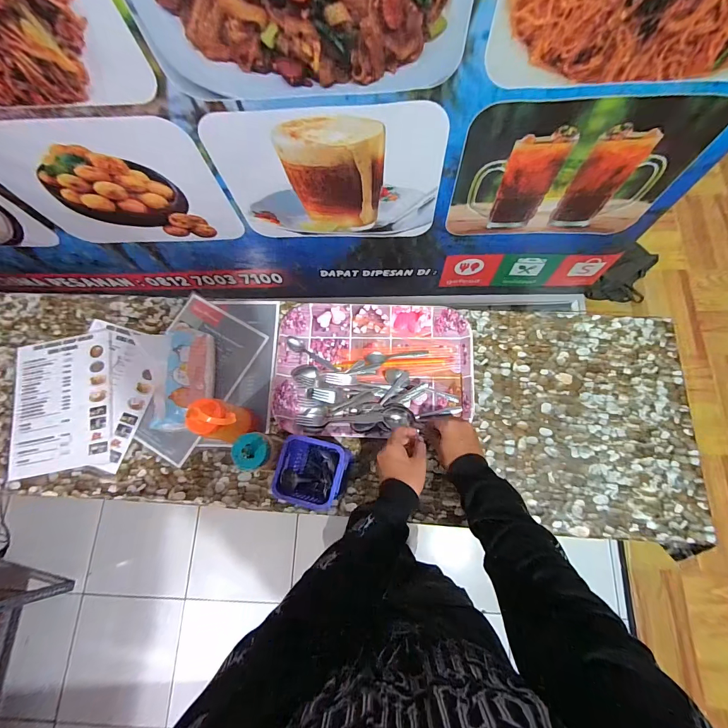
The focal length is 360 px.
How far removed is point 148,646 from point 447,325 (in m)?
1.614

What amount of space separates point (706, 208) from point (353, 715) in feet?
7.742

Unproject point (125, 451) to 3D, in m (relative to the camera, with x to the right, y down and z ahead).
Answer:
(-0.496, 0.185, 0.755)

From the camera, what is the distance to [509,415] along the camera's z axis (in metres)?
0.727

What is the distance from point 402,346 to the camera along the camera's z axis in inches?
30.56

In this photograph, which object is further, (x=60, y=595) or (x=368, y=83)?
(x=60, y=595)

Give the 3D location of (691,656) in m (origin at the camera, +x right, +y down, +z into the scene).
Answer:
(1.149, 1.027, 1.195)

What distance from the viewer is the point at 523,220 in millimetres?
1060

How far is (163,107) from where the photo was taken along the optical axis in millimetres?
763

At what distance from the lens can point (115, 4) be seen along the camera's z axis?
0.598m

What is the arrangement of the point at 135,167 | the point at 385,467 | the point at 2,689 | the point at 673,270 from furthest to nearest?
the point at 673,270
the point at 2,689
the point at 135,167
the point at 385,467

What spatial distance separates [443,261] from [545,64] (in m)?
0.644

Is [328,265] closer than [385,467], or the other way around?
[385,467]

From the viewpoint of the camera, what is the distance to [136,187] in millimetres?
968

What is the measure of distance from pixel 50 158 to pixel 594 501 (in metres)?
1.431

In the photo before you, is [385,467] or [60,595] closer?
[385,467]

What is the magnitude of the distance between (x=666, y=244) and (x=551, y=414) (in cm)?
151.9

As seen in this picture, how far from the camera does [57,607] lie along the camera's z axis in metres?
1.329

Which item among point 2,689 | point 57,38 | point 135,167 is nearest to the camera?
point 57,38

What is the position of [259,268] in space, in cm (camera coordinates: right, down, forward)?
(-38.8, -35.5, 136.2)

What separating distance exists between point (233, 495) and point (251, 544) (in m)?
0.857

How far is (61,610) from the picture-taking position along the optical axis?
1.328 m

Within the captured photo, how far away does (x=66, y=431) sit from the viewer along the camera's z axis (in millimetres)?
774
